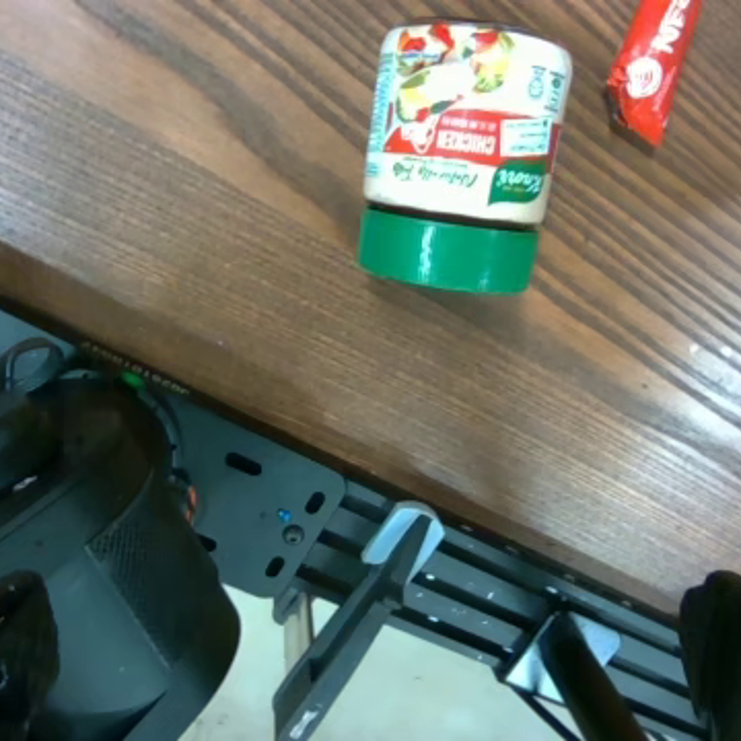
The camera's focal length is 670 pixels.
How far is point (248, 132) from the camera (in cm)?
26.3
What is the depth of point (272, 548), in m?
0.280
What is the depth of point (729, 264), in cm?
31.2
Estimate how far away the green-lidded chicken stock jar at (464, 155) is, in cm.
22.7
